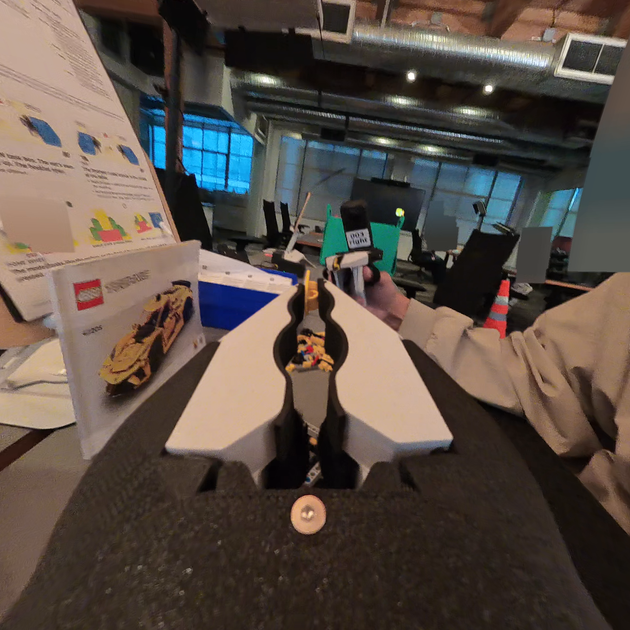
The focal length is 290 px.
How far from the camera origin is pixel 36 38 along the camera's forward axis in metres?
0.325

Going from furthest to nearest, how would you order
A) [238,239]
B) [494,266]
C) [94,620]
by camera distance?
[238,239] → [494,266] → [94,620]

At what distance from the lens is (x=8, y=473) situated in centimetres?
26.3

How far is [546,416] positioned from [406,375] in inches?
19.03

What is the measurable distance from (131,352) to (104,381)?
4.2 centimetres

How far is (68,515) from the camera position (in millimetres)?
56

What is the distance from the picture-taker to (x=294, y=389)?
45.7cm

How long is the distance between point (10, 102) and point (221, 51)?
5.743m

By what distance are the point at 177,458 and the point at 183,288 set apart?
1.409 ft

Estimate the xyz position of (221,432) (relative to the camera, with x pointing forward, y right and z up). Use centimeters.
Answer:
(6.7, -2.2, -2.7)

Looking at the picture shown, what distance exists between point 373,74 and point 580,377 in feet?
17.908

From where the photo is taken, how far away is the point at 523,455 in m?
0.367

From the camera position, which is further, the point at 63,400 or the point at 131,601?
the point at 63,400

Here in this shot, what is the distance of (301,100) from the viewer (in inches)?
194.74

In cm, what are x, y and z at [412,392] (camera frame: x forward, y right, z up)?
(7.7, 2.6, -2.1)

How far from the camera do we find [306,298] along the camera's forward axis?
0.450 ft

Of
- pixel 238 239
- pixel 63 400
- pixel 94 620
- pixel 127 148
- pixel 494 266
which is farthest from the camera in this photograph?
pixel 238 239

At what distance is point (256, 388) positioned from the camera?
0.078 m

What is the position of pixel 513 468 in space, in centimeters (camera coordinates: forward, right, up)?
(6.1, 4.1, -3.2)

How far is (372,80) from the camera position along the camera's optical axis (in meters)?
4.442

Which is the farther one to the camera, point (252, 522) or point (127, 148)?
point (127, 148)

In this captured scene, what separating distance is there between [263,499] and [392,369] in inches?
1.90
